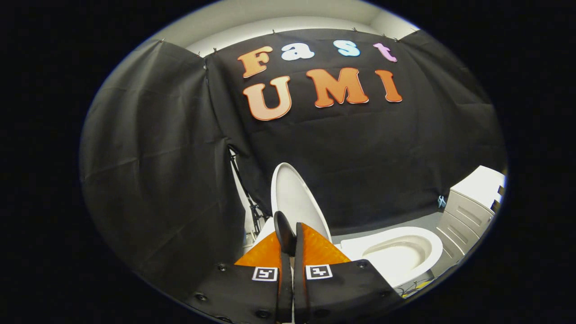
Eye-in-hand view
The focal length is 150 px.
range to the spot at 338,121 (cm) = 86
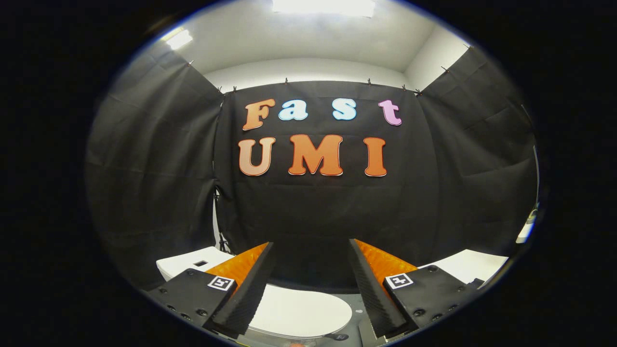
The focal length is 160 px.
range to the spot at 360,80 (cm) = 137
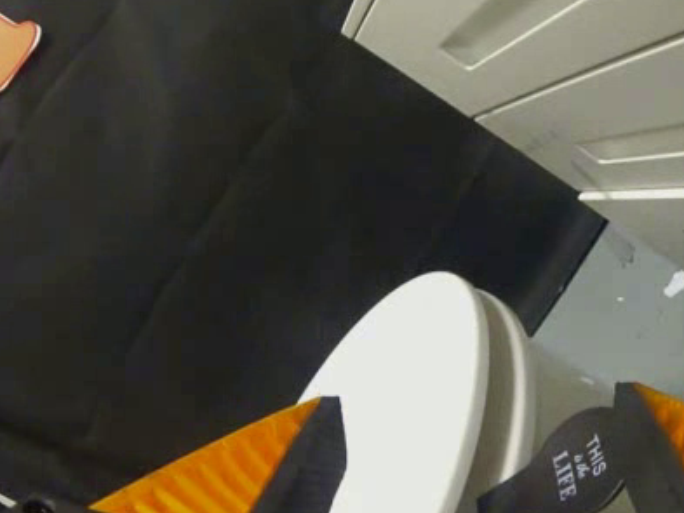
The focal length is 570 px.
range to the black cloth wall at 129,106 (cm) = 99
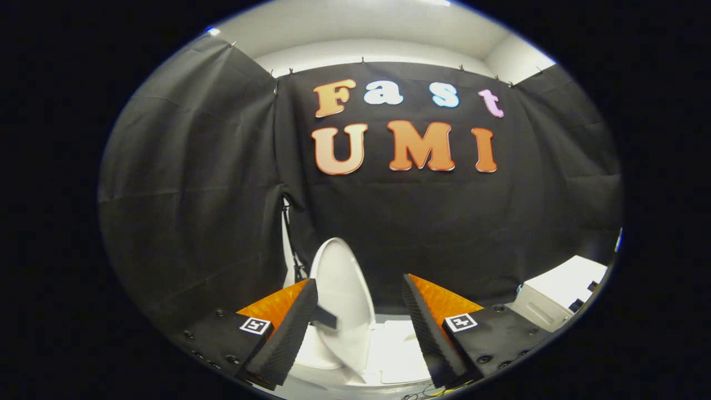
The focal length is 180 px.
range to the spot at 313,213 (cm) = 110
